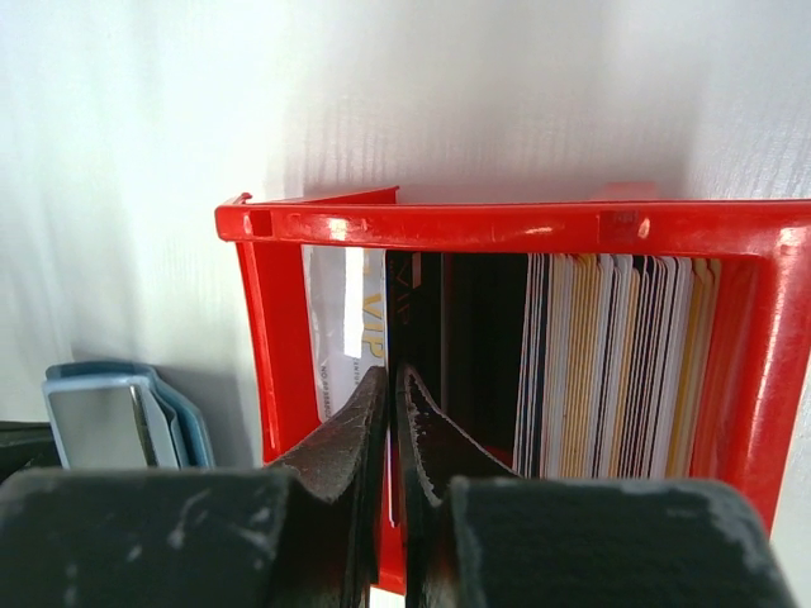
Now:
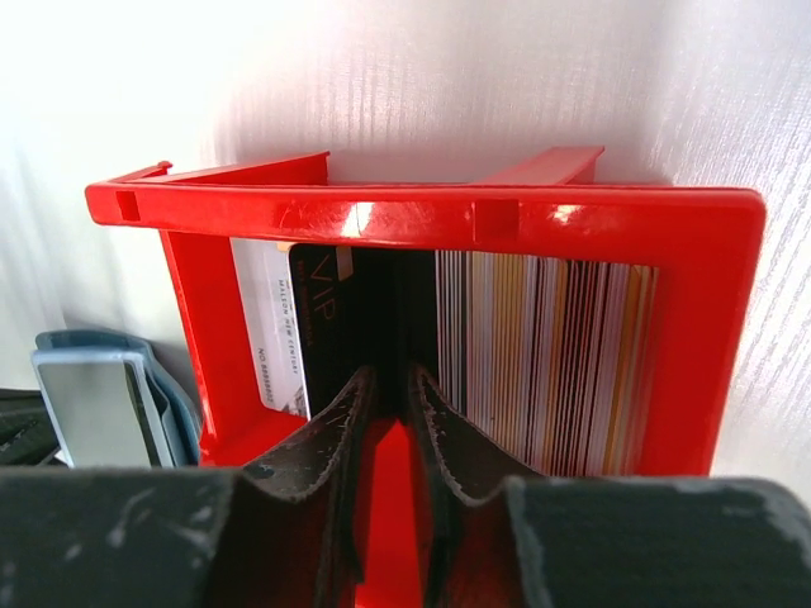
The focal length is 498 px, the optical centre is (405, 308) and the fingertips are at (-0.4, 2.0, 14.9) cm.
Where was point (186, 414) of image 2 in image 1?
[197, 434]
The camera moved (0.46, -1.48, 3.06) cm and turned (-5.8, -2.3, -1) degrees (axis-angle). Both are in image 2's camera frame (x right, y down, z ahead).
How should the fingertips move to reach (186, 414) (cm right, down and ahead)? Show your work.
In image 1: (197, 434)
Lens distortion: small
Corrected for the turn = (197, 434) rotated by (5.8, 2.3, 1) degrees = (222, 377)
Parallax in y = 377 − 414 = -37 px
Pixels from centre = 377 − 308 = 69 px
Depth = (focal length × move down − pixels from centre × move ahead) / parallax = (498 × (-1.48) − 69 × 3.06) / (-37) = (-737.04 − 211.14) / (-37) = -948.18 / (-37) = 25.6 cm
Right of the camera = (x − centre x) × depth / focal length = (186 − 405) × 25.6 / 498 = -11.3 cm
Down from the camera = (y − centre y) × depth / focal length = (414 − 308) × 25.6 / 498 = 5.4 cm
Offset = (right, down, depth) − fingertips = (-11.3, 5.4, 25.6) − (-0.4, 2.0, 14.9) = (-10.9, 3.4, 10.7) cm
Would the fingertips close on that exact spot? no
